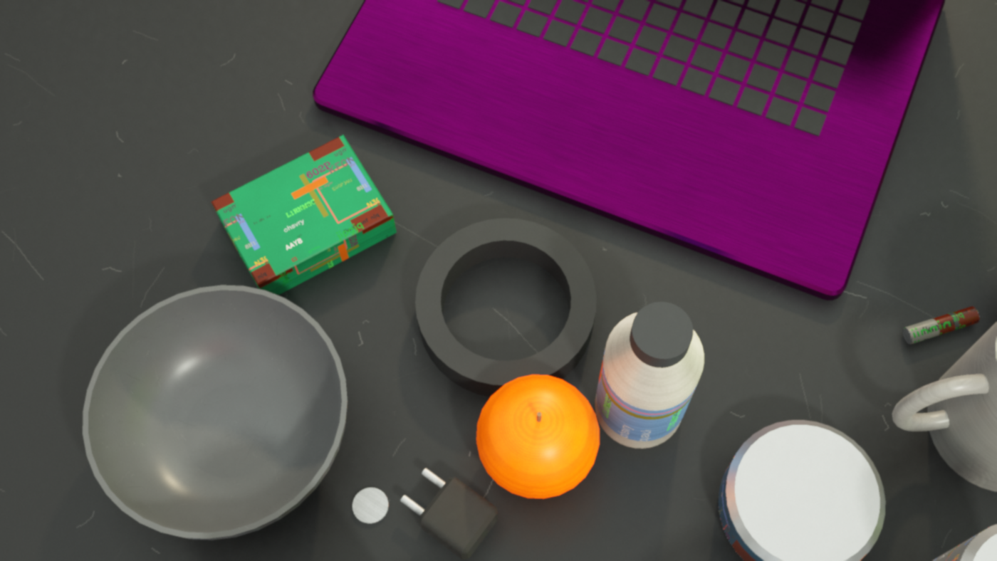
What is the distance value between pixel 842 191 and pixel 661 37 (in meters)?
0.15

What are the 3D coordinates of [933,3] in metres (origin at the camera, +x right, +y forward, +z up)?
(0.287, 0.800, 0.183)

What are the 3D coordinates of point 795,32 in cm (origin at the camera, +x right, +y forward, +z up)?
(19.4, 79.2, 16.2)

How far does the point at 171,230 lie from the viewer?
2.470 feet

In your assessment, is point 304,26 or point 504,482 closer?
point 504,482

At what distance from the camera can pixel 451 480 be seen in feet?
2.18

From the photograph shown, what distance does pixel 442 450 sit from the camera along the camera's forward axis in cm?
69.5

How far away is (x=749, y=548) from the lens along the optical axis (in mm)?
641

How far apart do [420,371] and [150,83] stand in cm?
27.1

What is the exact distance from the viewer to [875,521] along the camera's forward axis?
2.103ft

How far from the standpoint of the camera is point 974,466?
2.184ft

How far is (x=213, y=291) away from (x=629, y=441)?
24.9cm

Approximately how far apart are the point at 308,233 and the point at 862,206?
13.26 inches

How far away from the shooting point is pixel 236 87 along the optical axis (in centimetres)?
79.4

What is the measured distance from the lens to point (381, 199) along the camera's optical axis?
730mm

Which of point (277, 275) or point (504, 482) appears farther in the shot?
point (277, 275)

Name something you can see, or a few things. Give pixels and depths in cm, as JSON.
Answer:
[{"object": "mug", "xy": [961, 416], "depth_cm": 65.0}, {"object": "can", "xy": [801, 495], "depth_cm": 64.7}]

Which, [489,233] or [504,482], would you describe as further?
[489,233]
